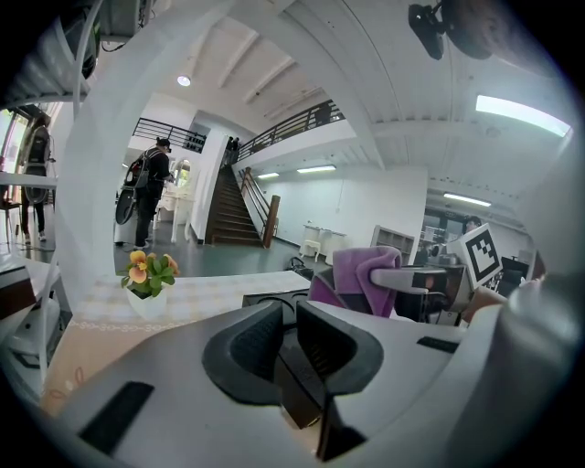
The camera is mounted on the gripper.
[INFO] box pixel: <274, 297>
[INFO] purple cloth position in the image: <361, 274>
